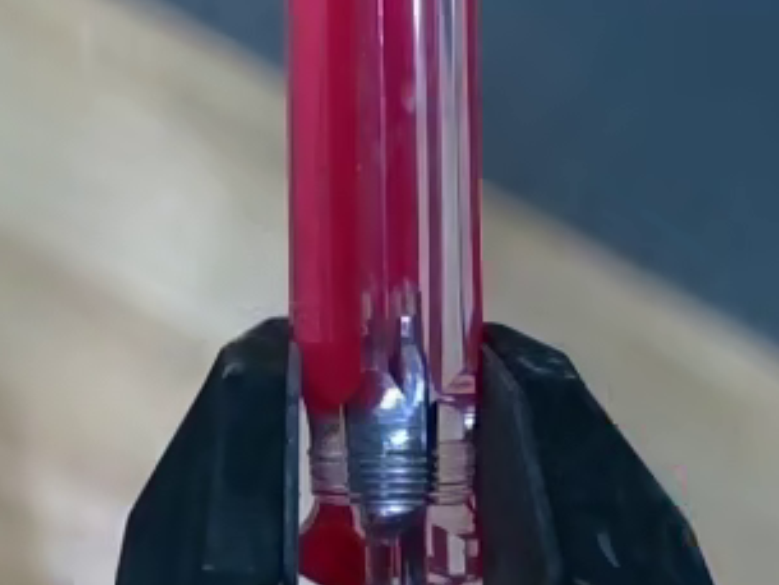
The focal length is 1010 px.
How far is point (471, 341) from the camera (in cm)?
11.8
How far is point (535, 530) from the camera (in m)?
0.090
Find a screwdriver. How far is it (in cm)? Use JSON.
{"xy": [384, 226], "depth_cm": 11.6}
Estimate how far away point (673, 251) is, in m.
0.347
